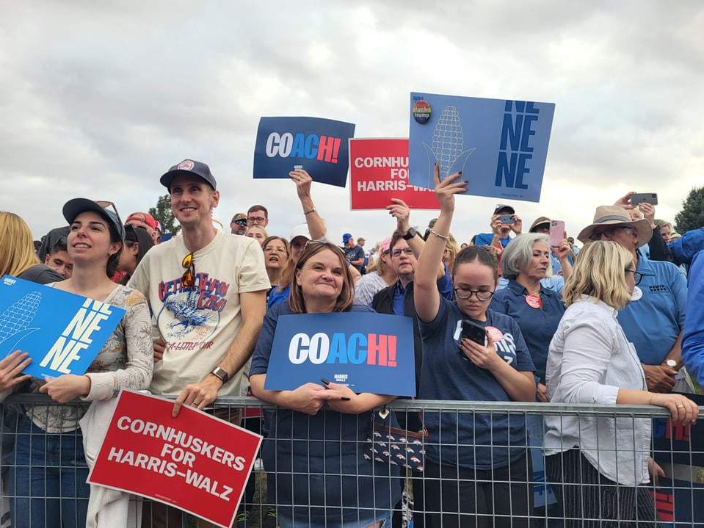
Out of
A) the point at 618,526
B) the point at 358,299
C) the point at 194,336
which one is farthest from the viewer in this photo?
the point at 358,299

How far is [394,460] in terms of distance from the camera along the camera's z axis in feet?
8.82

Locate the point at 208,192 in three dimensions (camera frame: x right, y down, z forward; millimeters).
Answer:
(-831, -416, 3376)

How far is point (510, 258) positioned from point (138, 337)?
8.59 ft

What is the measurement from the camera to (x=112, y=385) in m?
2.73

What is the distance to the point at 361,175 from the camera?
4570 mm

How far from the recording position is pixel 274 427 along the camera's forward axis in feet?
9.23

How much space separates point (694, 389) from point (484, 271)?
167cm

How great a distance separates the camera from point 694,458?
293 centimetres

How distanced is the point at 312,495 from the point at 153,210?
45.9m

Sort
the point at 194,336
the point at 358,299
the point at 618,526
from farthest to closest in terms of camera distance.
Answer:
the point at 358,299, the point at 194,336, the point at 618,526

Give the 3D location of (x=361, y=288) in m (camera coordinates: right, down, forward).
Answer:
(0.08, 0.20, 4.68)

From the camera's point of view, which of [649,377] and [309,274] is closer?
[309,274]

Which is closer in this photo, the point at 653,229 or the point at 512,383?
the point at 512,383

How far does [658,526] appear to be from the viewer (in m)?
2.90

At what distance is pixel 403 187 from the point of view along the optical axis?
4.57 meters

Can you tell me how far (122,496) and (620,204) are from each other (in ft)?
14.3

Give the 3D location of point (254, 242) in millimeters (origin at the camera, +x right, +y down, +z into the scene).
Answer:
(-572, -125, 3427)

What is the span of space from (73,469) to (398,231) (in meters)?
2.46

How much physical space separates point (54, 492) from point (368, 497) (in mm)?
1534

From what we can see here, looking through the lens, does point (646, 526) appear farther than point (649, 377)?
No

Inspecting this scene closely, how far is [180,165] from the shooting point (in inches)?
131

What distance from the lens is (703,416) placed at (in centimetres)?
264
